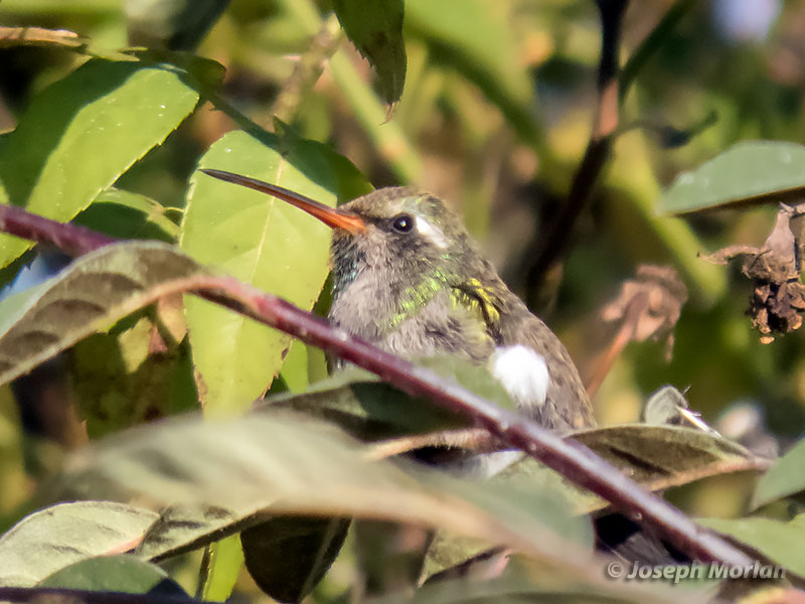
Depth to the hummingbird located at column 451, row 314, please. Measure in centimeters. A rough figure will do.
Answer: ~20 centimeters
